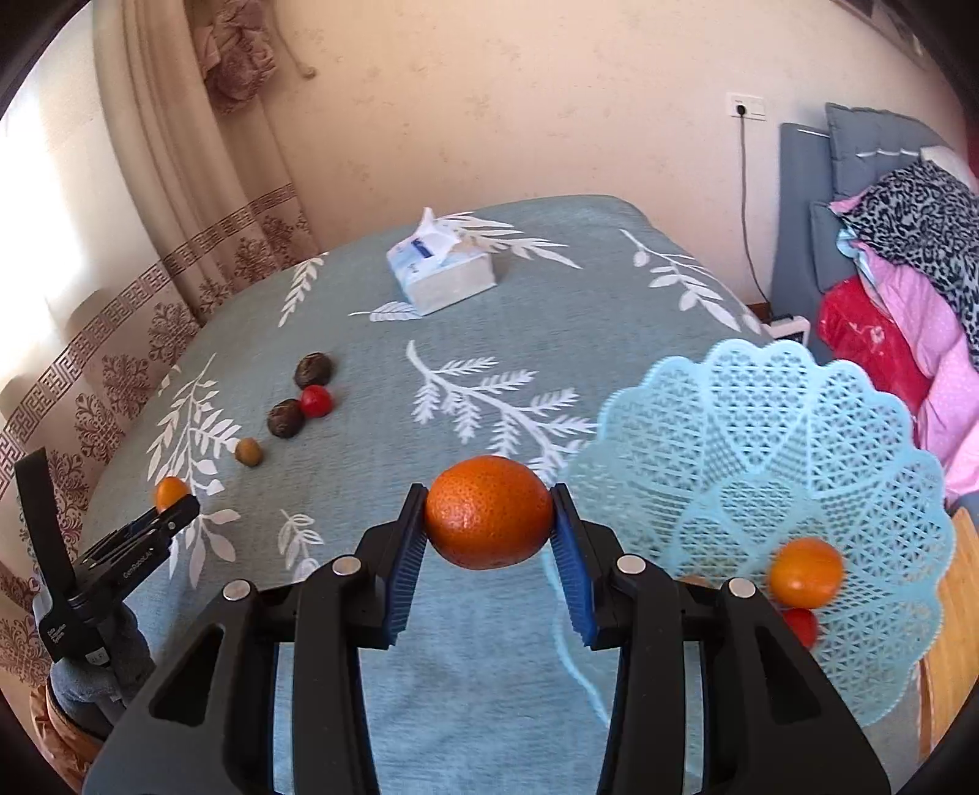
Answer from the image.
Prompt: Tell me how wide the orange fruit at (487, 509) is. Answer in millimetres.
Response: 38mm

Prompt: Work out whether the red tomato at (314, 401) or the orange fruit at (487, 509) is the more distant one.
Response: the red tomato

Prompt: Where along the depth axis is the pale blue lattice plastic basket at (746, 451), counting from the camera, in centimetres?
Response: 18.3cm

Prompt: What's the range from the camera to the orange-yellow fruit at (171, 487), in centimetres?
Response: 21.3cm

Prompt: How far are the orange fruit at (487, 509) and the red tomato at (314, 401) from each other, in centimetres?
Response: 25.6cm

